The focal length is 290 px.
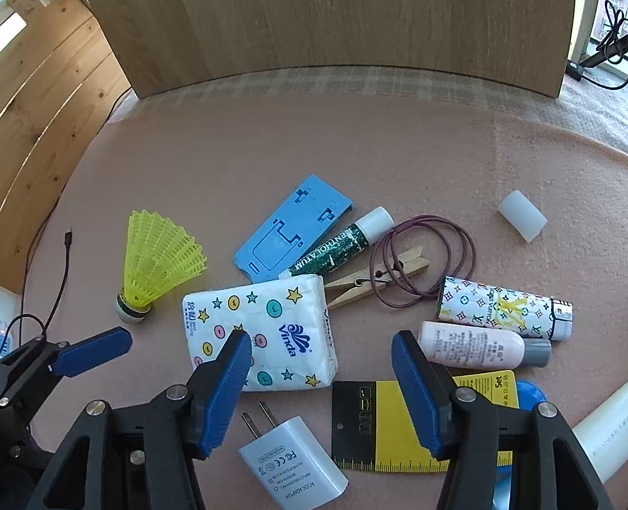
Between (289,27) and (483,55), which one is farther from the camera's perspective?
(289,27)

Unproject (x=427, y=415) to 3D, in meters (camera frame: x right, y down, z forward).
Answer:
(0.031, 0.045, 0.069)

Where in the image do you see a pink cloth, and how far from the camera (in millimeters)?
(271,159), 217 millimeters

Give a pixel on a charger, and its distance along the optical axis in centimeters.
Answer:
(295, 467), 11.1 centimeters

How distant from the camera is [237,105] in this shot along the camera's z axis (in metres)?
0.26

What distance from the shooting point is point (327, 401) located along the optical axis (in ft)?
0.46

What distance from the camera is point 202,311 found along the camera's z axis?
140 millimetres

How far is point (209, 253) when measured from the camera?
0.652 feet

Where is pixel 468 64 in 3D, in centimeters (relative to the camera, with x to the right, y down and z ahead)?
(13.7, -17.2, 19.4)

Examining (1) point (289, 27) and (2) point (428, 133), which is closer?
(2) point (428, 133)

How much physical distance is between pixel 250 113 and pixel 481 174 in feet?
0.68

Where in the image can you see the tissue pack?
(267,335)

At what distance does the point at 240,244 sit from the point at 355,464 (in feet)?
0.50

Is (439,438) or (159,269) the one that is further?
(159,269)

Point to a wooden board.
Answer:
(328,2)

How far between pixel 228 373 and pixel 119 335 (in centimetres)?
11.6

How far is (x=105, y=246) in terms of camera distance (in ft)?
0.79

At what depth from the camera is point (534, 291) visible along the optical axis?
13.0 centimetres

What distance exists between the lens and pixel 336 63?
0.25 meters

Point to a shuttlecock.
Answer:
(153, 263)

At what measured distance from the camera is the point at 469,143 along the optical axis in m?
0.18

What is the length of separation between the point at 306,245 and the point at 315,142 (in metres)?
0.09
